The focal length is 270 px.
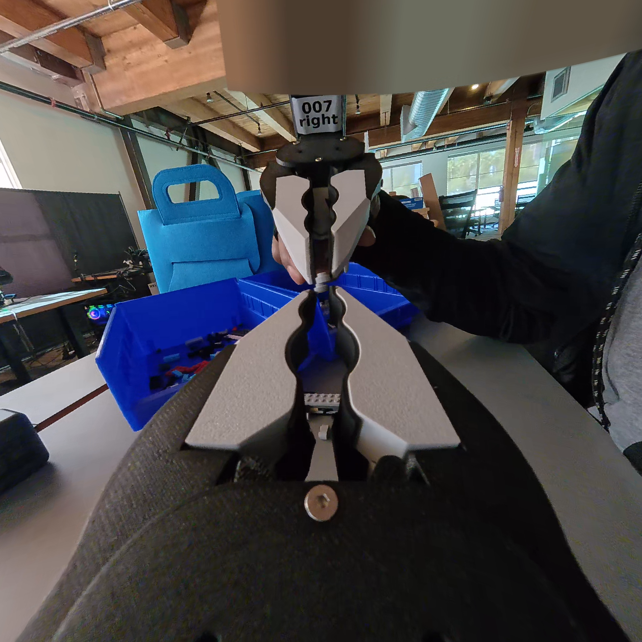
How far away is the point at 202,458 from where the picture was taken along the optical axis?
62mm

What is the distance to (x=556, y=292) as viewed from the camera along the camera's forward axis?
305 mm

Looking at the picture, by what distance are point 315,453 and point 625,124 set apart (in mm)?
383

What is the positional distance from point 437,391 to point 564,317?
33.6cm

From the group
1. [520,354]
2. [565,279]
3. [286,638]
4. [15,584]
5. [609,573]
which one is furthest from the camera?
[520,354]

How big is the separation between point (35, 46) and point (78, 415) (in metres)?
5.007

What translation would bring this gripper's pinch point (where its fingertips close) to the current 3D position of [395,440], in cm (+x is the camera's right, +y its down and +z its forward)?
(1.8, 4.5, -8.8)

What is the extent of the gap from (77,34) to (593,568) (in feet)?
18.108

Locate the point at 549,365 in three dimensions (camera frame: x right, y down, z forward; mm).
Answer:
(276, 54, 325)

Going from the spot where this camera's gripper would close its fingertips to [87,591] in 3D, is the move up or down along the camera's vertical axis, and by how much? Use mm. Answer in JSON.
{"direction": "down", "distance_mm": 58}

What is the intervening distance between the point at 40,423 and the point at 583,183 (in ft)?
2.168

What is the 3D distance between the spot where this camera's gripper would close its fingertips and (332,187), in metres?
0.086

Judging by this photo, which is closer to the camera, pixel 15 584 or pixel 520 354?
pixel 15 584

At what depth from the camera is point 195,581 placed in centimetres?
4.1

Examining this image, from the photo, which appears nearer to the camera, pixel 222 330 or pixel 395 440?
pixel 395 440

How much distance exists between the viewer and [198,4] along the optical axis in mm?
3058

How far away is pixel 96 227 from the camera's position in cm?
373.1

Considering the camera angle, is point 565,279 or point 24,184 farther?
point 24,184

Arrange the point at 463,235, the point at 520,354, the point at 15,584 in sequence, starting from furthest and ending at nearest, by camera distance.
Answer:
the point at 463,235 > the point at 520,354 > the point at 15,584

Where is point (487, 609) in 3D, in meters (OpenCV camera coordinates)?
(0.024, 0.042, 0.039)

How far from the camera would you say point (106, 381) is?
242 millimetres

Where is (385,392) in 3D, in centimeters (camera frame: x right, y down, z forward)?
(1.8, 2.0, 7.8)

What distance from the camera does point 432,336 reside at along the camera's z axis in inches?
17.15

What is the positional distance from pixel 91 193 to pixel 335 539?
5169mm

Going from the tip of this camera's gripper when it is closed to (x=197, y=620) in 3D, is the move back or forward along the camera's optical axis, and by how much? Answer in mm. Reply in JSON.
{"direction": "back", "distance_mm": 114}

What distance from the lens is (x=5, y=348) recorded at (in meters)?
2.216

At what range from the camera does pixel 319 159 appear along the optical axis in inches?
8.24
